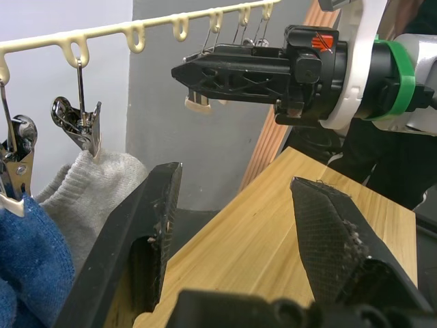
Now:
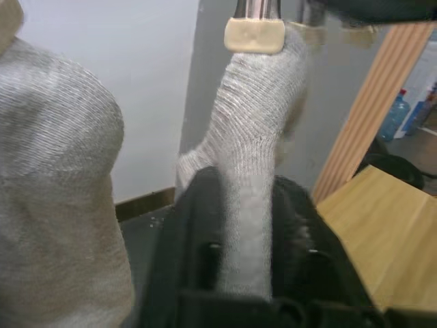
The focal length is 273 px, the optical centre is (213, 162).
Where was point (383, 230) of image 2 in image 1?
hidden
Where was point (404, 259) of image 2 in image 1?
hidden
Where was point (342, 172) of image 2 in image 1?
[266, 156]
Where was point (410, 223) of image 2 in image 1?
hidden
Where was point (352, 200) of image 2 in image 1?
[273, 178]
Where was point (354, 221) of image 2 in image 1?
[274, 193]
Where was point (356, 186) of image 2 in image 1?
[276, 166]
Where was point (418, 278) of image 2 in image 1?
hidden
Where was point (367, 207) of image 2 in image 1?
[284, 182]
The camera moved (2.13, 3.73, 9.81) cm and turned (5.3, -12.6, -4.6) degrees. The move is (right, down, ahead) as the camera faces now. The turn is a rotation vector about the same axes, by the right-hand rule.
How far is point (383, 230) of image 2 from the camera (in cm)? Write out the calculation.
Same point in image 1: hidden, so can't triangulate
Depth by eye ~ 35.7 cm
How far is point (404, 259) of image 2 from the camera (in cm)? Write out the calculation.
Same point in image 1: hidden, so can't triangulate
Depth by eye ~ 31.7 cm
